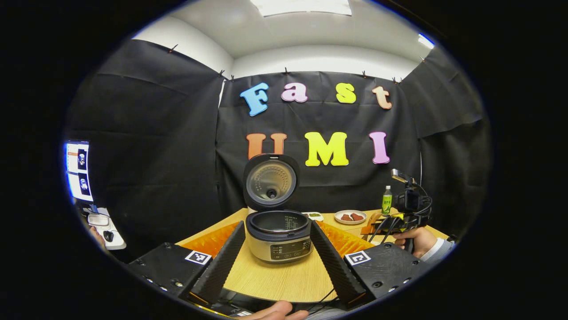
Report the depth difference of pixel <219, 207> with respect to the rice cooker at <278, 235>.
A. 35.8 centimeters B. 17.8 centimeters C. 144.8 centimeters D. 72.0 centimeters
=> D.
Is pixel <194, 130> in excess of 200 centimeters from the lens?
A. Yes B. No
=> B.
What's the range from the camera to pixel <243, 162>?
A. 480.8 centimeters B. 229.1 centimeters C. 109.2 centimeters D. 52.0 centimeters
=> C.
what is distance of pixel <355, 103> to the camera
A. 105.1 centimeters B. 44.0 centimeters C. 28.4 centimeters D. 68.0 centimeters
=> A.
